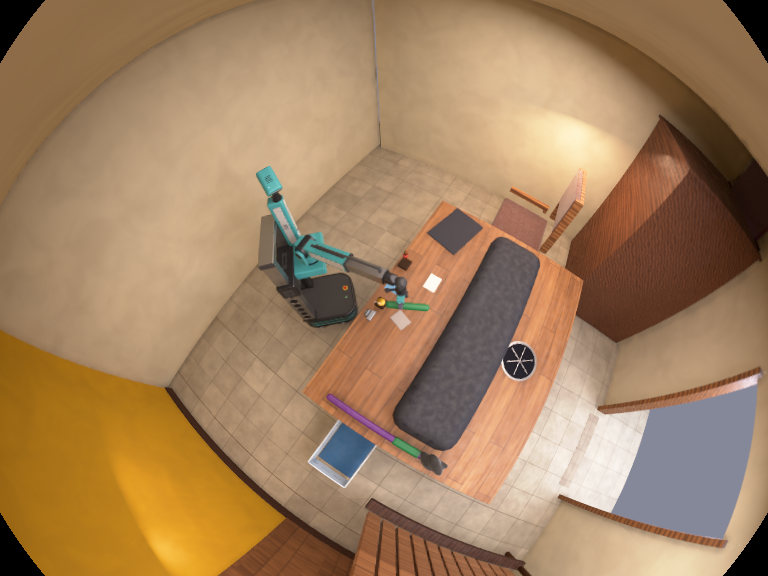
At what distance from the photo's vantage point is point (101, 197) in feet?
3.498

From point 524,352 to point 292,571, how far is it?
2.470m

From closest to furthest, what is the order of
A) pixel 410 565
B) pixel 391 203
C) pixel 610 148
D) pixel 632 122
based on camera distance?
pixel 410 565, pixel 632 122, pixel 610 148, pixel 391 203

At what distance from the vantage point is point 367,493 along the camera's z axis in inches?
79.52

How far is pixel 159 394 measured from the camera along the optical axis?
6.890 feet

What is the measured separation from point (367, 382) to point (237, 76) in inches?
105.92

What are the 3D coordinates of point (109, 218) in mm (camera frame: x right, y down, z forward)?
(-2059, -521, 1202)

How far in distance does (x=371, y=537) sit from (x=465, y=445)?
0.891 m

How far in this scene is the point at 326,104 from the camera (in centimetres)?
258.6

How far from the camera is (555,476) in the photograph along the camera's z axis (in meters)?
1.930

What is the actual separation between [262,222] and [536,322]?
2.225 m

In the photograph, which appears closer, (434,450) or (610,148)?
(434,450)

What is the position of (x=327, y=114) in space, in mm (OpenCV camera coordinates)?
(-678, -2082, 2706)

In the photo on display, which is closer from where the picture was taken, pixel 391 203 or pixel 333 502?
pixel 333 502

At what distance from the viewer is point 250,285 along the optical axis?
299.5 cm

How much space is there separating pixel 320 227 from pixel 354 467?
2.792m

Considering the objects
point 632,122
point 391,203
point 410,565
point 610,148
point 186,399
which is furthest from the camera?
point 391,203

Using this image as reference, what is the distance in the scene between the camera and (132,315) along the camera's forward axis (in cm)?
171.9

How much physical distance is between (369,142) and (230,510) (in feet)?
15.913

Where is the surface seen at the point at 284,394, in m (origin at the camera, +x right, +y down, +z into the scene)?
(-1.012, 1.083, 2.453)

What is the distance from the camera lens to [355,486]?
2053mm

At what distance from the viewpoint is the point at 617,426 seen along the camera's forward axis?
204.8cm

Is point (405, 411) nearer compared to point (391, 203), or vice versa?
point (405, 411)
